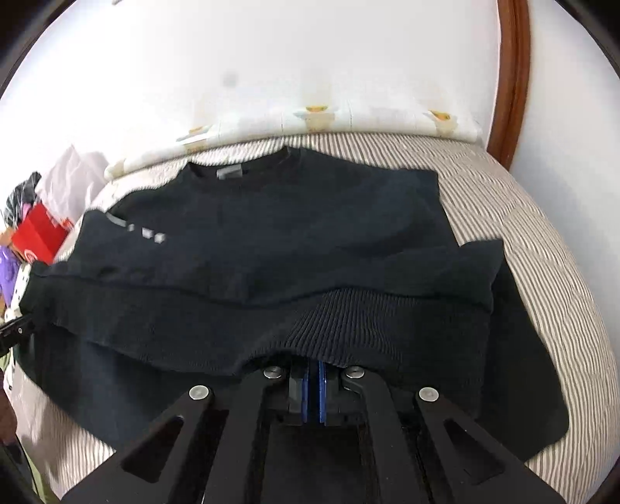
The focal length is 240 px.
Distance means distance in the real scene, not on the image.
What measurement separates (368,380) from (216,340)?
107 mm

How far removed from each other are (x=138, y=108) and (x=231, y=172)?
0.393m

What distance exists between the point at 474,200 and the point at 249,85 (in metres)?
0.434

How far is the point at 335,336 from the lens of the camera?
0.098m

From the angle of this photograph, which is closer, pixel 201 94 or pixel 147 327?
pixel 147 327

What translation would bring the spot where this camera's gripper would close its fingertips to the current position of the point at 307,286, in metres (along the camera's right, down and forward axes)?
(-0.004, -0.020, 0.029)

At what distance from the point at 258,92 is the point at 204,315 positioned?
0.425 meters

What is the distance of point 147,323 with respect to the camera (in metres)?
0.143

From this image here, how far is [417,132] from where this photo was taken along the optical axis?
373 mm

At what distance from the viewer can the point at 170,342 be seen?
136mm

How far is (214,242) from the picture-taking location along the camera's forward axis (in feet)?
0.676

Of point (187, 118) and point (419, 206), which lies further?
point (187, 118)

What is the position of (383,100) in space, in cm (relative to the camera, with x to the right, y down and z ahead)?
(14.0, -31.4, 37.5)

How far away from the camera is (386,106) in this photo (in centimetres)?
38.5

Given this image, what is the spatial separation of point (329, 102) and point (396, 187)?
28.2 cm

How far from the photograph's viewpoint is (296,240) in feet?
0.635

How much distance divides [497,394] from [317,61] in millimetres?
520

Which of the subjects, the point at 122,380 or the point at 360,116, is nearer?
the point at 122,380

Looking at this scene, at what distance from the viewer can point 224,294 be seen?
16.3cm

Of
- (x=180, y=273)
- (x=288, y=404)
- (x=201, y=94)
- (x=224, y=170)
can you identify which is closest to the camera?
(x=288, y=404)

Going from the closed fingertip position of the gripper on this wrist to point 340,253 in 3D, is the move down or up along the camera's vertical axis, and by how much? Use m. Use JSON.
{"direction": "up", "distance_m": 0.042}

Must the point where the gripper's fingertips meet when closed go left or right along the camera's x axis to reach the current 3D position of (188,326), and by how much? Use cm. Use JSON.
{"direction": "left", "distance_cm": 8.7}

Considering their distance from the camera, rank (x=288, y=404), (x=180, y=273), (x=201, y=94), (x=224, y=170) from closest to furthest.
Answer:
(x=288, y=404) < (x=180, y=273) < (x=224, y=170) < (x=201, y=94)

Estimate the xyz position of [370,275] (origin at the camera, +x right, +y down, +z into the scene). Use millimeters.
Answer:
(39, 9, 156)

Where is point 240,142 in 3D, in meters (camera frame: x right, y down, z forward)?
(-0.140, -0.230, 0.409)

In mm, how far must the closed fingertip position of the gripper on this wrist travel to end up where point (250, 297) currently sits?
56

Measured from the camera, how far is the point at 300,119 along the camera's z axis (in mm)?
379
